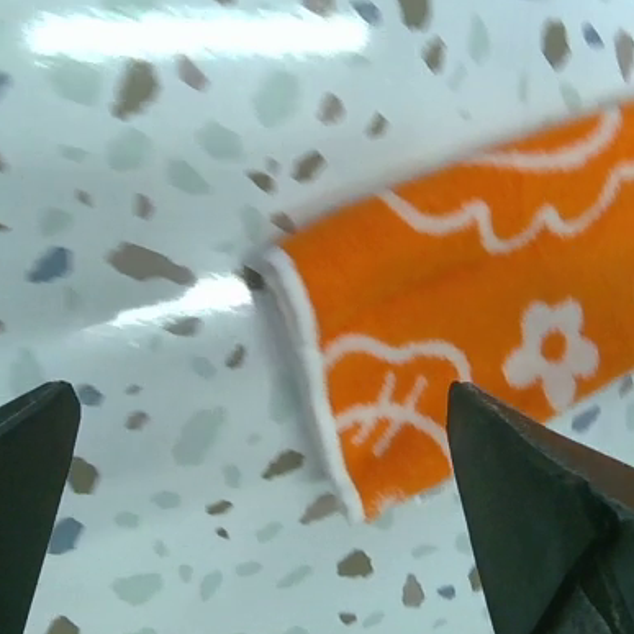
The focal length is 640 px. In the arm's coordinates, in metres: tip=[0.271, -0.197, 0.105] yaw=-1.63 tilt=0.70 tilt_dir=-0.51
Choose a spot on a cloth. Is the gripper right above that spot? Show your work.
Cloth: pixel (551, 261)
Going straight down, the gripper lands at: (179, 303)
Error right in the image ~ 0.157 m
Error up in the image ~ 0.009 m
Image right, in the arm's axes = (cos(yaw), sin(yaw)) = (cos(-1.63), sin(-1.63)) = (-0.059, -0.998)
Image up, in the arm's axes = (-sin(yaw), cos(yaw)) = (0.998, -0.059)
Move = error right * image right + error up * image up = 0.157 * (-0.059, -0.998) + 0.009 * (0.998, -0.059) = (0.000, -0.157) m
Goal = tip + move = (0.271, -0.197) + (0.000, -0.157) = (0.271, -0.354) m
Distance to move = sqrt(0.000**2 + (-0.157)**2) = 0.157 m
Lined up (within 0.02 m)? 0.157 >= 0.02, so no
